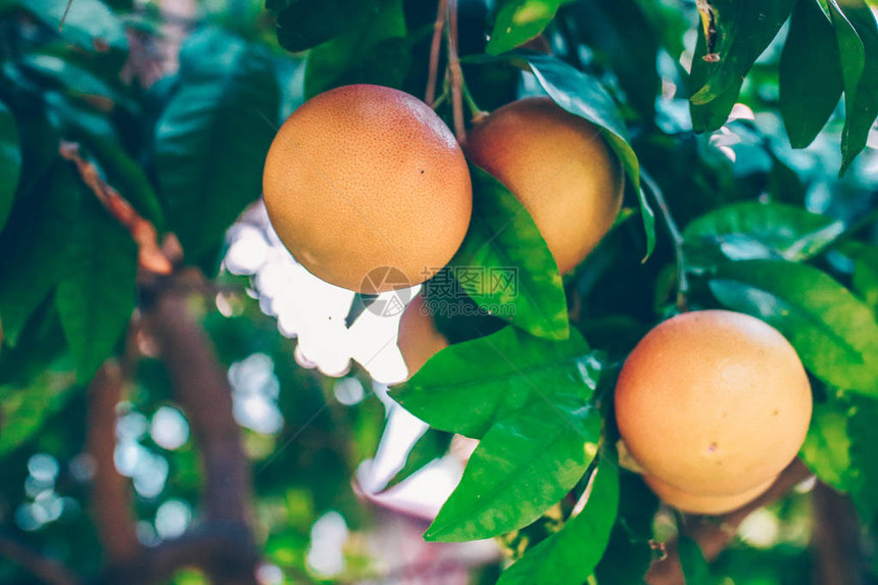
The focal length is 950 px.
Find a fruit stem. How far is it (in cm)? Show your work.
Position in the image: (673, 238)
Opposite edges: (643, 168), (688, 309)
Span in the image = √((688 − 643)² + (309 − 168)²) = 148 px
Real span ≈ 8.3 cm
Distance = focal length × real span ÷ span in the image = 950 × 8.3 ÷ 148 = 53.3 cm
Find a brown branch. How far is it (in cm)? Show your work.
Position in the image: (206, 419)
Opposite edges: (169, 288), (253, 582)
Span in the image = √((253 − 169)² + (582 − 288)²) = 306 px
Real span ≈ 33.1 cm
Distance = focal length × real span ÷ span in the image = 950 × 33.1 ÷ 306 = 102.8 cm
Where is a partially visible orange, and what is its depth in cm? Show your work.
Position in the image: (367, 187)
Opposite edges: (275, 138), (462, 236)
Span in the image = √((462 − 275)² + (236 − 138)²) = 211 px
Real span ≈ 10.0 cm
Distance = focal length × real span ÷ span in the image = 950 × 10.0 ÷ 211 = 45.0 cm
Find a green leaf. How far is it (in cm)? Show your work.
Position in the image: (214, 137)
Opposite edges: (194, 257), (233, 37)
Span in the image = √((233 − 194)² + (257 − 37)²) = 223 px
Real span ≈ 13.9 cm
Distance = focal length × real span ÷ span in the image = 950 × 13.9 ÷ 223 = 59.2 cm
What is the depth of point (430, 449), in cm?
52.0
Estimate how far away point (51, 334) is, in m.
0.655
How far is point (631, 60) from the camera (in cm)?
58.1
